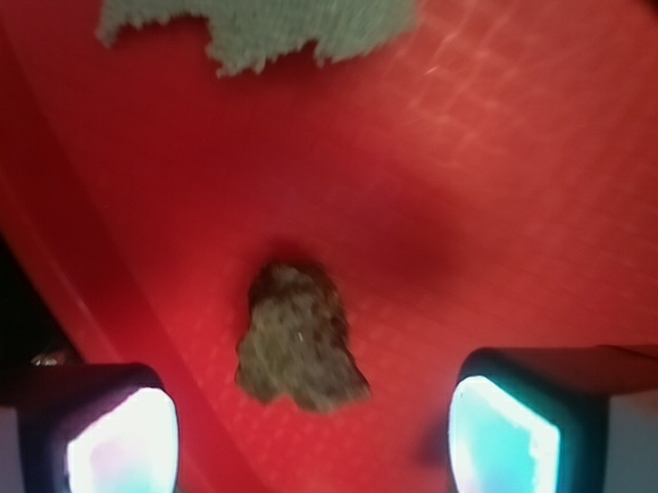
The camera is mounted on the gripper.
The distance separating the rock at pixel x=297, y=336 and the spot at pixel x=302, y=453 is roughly 8 cm.
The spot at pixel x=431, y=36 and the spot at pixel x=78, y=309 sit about 11 cm from each other.
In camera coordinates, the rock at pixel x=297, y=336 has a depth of 9 cm.
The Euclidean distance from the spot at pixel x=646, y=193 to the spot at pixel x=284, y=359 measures 11 cm.
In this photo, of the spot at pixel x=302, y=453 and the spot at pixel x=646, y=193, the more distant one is the spot at pixel x=302, y=453.
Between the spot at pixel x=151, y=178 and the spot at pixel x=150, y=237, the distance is 2 cm.
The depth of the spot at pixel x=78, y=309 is 10 cm.
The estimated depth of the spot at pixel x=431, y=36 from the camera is 8 cm.
